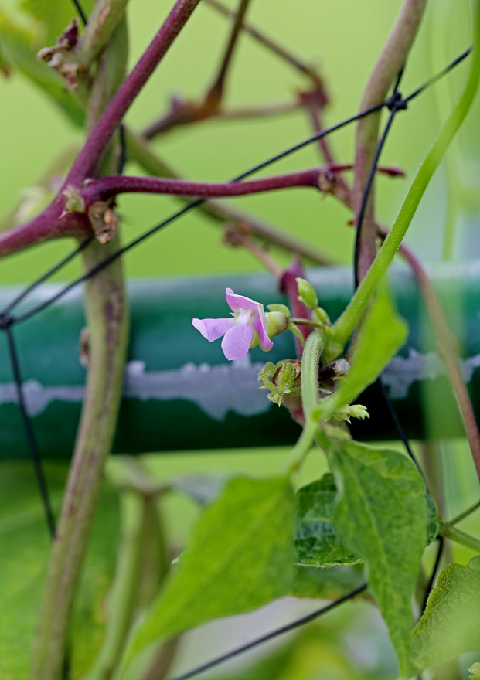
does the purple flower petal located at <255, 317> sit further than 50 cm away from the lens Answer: Nope.
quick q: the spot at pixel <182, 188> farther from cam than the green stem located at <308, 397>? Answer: Yep.
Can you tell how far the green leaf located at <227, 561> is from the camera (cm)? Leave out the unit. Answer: 15.9
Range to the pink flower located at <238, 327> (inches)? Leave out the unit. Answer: 7.7
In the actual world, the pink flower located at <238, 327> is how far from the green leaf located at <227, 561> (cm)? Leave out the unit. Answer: 5.5
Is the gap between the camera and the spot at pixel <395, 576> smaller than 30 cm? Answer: Yep.
